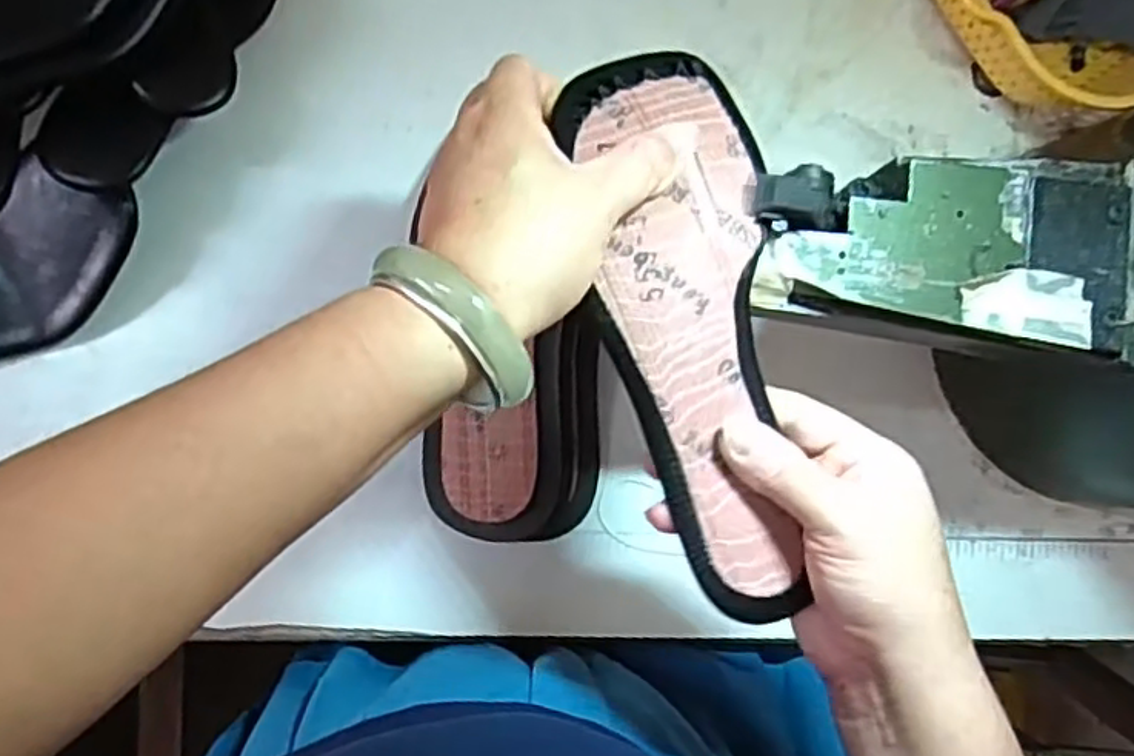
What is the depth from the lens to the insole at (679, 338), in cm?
35.6
